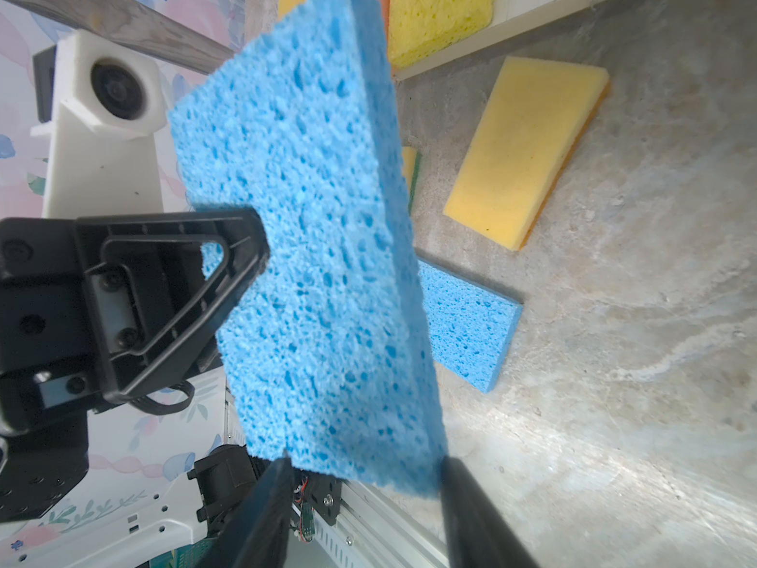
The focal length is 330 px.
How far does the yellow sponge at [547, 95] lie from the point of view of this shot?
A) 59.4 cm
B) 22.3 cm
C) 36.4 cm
B
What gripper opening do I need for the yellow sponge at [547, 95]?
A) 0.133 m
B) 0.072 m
B
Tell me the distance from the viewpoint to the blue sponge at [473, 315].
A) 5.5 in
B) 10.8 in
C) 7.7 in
B
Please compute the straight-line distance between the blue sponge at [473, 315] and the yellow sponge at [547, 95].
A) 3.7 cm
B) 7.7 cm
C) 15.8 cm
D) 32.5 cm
C
